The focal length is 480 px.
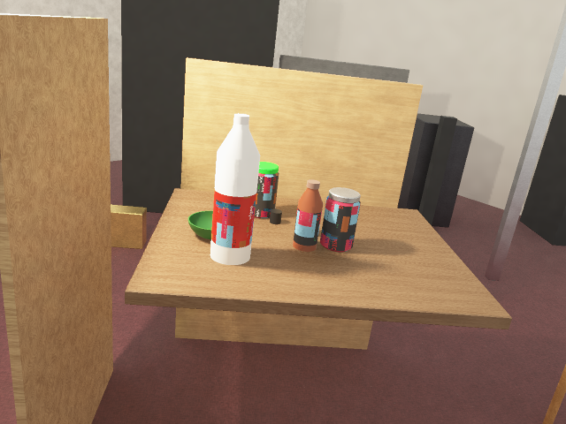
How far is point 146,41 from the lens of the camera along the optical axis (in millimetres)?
2663

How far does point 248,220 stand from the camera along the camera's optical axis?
1002 millimetres

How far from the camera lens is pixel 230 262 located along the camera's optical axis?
101.9cm

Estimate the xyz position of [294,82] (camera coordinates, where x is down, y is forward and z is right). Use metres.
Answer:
(-0.419, 1.552, 0.036)

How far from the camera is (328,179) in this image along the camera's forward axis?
1.68 m

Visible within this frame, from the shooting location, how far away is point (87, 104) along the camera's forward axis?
116.2cm

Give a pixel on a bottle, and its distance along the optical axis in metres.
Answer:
(234, 195), 0.965 metres

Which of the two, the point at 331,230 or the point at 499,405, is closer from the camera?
the point at 331,230

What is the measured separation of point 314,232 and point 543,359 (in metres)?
1.49

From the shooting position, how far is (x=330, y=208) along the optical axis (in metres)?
1.11

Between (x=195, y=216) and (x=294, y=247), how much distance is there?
254 mm

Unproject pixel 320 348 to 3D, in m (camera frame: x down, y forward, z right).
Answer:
(0.547, 1.923, 0.150)

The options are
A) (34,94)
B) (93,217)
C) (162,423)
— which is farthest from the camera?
(162,423)

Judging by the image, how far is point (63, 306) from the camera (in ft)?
3.67

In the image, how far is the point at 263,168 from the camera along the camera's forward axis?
4.062ft

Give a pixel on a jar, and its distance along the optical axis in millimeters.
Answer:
[340, 219], 1109 millimeters

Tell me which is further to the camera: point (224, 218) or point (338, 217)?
point (338, 217)

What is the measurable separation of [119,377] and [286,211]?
85.3 cm

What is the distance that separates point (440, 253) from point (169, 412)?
978 mm
